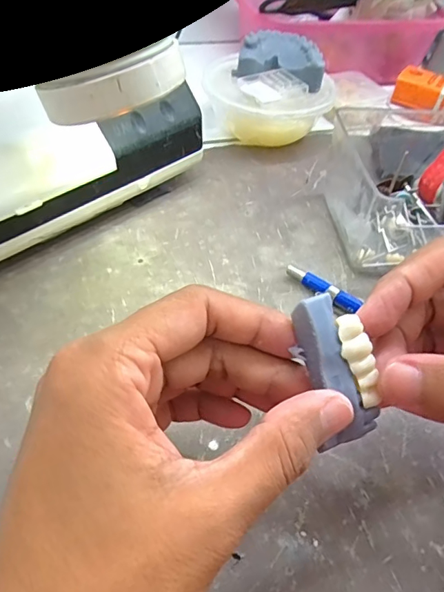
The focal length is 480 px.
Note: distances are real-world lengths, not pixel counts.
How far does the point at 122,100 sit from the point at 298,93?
212mm

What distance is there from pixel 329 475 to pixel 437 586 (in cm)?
5.6

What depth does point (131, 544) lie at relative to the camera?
11.7 centimetres

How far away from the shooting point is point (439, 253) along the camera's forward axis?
166mm

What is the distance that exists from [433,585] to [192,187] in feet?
0.87

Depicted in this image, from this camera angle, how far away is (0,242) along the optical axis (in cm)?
24.7

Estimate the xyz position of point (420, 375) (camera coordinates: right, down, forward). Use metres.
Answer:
(0.063, 0.025, 0.152)

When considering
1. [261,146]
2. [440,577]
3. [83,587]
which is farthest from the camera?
[261,146]

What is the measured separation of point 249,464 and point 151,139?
0.21 metres

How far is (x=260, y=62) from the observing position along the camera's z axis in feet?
1.20

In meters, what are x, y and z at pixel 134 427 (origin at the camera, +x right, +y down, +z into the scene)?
(-0.024, 0.036, 0.131)

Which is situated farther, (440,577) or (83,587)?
(440,577)

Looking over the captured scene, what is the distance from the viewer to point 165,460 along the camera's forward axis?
132mm

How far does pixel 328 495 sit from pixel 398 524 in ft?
0.10

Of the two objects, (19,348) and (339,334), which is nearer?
(339,334)

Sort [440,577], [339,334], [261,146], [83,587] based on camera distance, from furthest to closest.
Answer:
[261,146] > [440,577] > [339,334] > [83,587]

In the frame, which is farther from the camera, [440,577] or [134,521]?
[440,577]

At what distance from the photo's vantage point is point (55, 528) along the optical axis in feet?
0.38

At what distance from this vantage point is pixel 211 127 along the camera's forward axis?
38.8 cm

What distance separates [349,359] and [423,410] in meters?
0.03

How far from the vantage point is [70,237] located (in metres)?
0.29

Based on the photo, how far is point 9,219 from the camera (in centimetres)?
24.3

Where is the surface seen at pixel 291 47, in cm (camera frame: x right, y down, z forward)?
(5.5, -19.6, 37.5)
